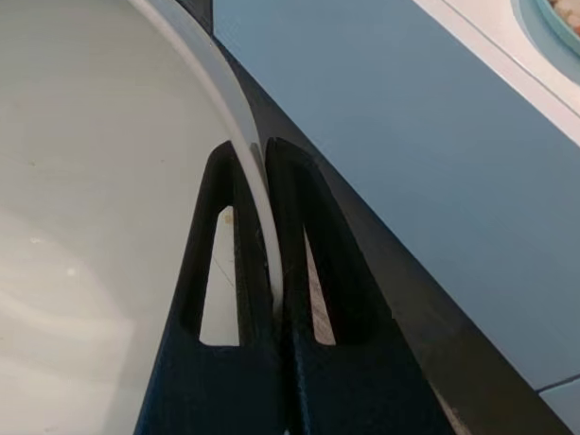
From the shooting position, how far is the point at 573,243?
1.578 feet

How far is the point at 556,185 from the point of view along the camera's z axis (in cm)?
46.0

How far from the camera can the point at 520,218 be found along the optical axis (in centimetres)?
51.2

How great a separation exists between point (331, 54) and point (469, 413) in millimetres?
441

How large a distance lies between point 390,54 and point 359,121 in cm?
11.7

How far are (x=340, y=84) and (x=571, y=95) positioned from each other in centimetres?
23.4

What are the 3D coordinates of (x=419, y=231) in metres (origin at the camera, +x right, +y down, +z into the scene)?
(0.131, 0.014, 0.660)

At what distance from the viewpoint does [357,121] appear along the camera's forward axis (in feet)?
2.073

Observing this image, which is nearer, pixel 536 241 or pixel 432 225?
pixel 536 241

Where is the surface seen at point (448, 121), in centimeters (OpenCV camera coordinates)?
(12.7, -7.9, 51.6)

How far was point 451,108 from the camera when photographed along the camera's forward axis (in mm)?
502

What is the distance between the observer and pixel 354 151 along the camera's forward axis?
0.678 metres

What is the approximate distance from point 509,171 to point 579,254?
0.254 ft

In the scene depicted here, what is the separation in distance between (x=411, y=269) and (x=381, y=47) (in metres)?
0.356

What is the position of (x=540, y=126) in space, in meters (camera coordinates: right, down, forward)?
(0.169, -0.063, 0.439)

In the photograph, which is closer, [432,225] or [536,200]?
[536,200]

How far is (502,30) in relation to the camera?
0.459 metres

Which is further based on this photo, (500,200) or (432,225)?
(432,225)

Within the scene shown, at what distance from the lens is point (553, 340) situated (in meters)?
0.576

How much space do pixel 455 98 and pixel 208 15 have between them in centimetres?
40.5

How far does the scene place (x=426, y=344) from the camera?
2.517ft
